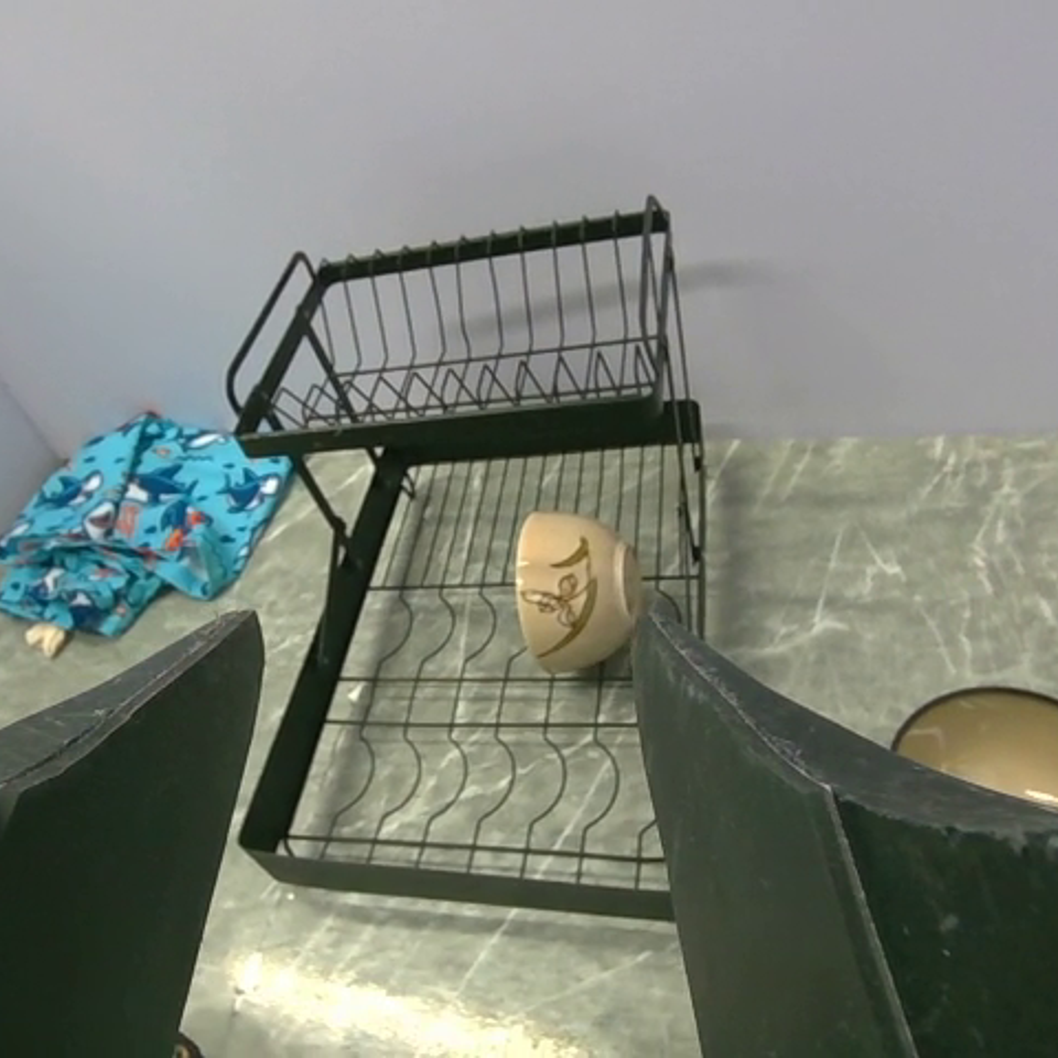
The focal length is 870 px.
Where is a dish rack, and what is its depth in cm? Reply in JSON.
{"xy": [503, 369], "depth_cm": 78.2}
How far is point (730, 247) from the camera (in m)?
0.643
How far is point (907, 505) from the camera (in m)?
0.669
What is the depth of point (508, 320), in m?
0.745
